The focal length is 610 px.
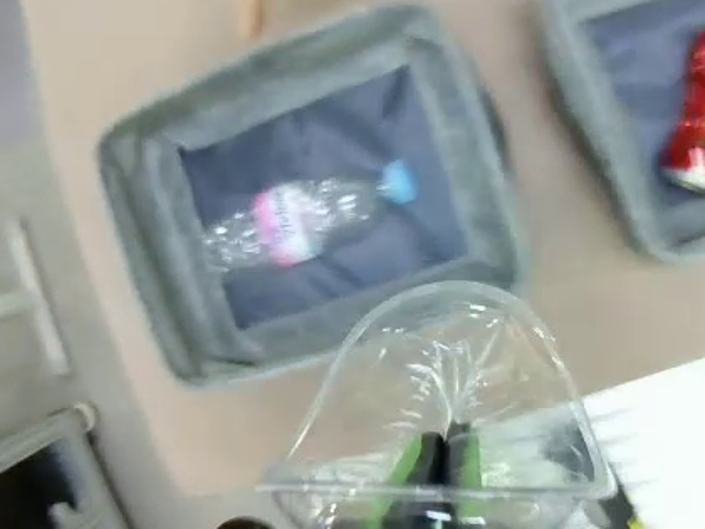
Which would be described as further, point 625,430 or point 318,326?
point 625,430

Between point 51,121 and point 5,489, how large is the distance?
1.197 meters

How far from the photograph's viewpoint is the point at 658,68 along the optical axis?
0.409 meters

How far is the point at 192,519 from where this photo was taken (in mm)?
1591

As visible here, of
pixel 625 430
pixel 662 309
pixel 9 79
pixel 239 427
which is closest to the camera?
pixel 662 309

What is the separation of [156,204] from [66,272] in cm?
125.9

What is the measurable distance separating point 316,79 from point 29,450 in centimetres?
139.0

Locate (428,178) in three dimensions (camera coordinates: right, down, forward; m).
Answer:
(0.058, -0.066, 0.463)

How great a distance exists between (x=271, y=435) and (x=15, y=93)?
1.561 meters

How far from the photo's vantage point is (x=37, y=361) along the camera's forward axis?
1.641 metres

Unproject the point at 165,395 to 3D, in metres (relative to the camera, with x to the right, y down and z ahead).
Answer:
(-0.179, 0.121, 0.549)

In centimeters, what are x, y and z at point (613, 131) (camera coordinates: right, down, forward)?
(19.3, -10.2, 42.0)

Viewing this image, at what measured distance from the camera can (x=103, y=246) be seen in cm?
54.9

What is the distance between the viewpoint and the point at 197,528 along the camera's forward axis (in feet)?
5.216

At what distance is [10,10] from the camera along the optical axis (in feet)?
5.151

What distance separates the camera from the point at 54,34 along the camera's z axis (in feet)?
1.764

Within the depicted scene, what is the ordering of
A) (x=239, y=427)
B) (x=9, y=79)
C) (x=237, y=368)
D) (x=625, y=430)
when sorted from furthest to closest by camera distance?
(x=9, y=79) → (x=625, y=430) → (x=239, y=427) → (x=237, y=368)

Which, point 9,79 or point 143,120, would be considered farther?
point 9,79

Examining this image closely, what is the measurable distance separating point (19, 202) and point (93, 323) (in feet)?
1.430

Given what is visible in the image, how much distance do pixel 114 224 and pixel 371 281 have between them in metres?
0.208

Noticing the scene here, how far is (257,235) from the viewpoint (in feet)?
1.468

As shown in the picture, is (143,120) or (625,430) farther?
(625,430)

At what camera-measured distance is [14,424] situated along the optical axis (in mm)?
1710
